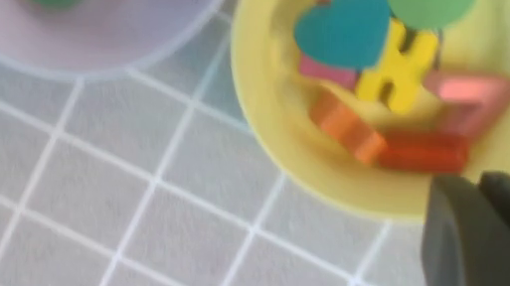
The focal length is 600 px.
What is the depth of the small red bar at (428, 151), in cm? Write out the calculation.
True span ~ 3.1 cm
Edge pixels: (383, 151), (468, 151)
Span in the image = 468 - 383 = 85 px
Depth = focal length * true span / span in the image = 600 * 3.1 / 85 = 21.9 cm
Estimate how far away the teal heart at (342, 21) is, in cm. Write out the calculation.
True span ~ 3.1 cm
Edge pixels: (305, 13), (386, 31)
Span in the image = sqrt((386 - 305)**2 + (31 - 13)**2) = 83 px
Depth = focal length * true span / span in the image = 600 * 3.1 / 83 = 22.4 cm
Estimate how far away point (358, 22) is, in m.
0.222
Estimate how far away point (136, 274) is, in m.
0.268
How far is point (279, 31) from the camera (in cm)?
24.2
